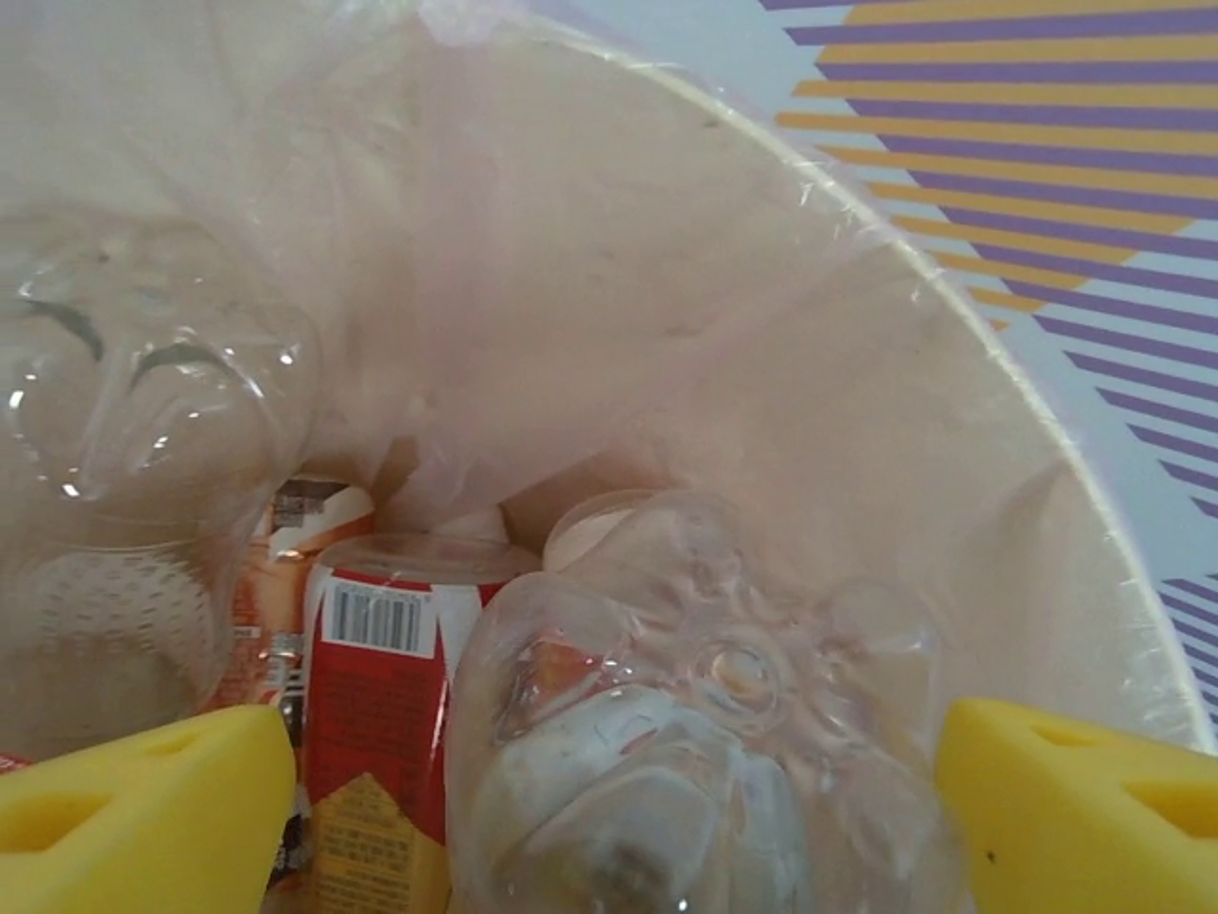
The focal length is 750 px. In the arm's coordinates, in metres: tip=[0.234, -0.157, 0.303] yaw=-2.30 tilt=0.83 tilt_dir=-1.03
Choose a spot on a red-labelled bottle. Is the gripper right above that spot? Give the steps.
Red-labelled bottle: at (381, 705)
Where the gripper would land: (480, 725)
Error right in the picture ≈ -0.025 m
Error up in the picture ≈ 0.005 m
Picture right, in the arm's axes = (cos(yaw), sin(yaw)) = (cos(-2.30), sin(-2.30)) = (-0.666, -0.746)
Picture up, in the arm's axes = (-sin(yaw), cos(yaw)) = (0.746, -0.666)
Move = error right × picture right + error up × picture up = -0.025 × (-0.666, -0.746) + 0.005 × (0.746, -0.666) = (0.020, 0.015) m
Target = tip + move = (0.234, -0.157) + (0.020, 0.015) = (0.254, -0.142) m
Distance to move = √(0.020² + 0.015²) = 0.025 m
Lined up (within 0.02 m)? 0.025 ≥ 0.02, so no
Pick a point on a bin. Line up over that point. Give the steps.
Bin: at (895, 362)
Where the gripper would land: (480, 725)
Error right in the picture ≈ 0.066 m
Error up in the picture ≈ 0.069 m
Picture right, in the arm's axes = (cos(yaw), sin(yaw)) = (cos(-2.30), sin(-2.30)) = (-0.666, -0.746)
Picture up, in the arm's axes = (-sin(yaw), cos(yaw)) = (0.746, -0.666)
Move = error right × picture right + error up × picture up = 0.066 × (-0.666, -0.746) + 0.069 × (0.746, -0.666) = (0.008, -0.095) m
Target = tip + move = (0.234, -0.157) + (0.008, -0.095) = (0.242, -0.252) m
Distance to move = √(0.008² + (-0.095)²) = 0.095 m
Lined up before the move (within 0.02 m)? 0.095 ≥ 0.02, so no
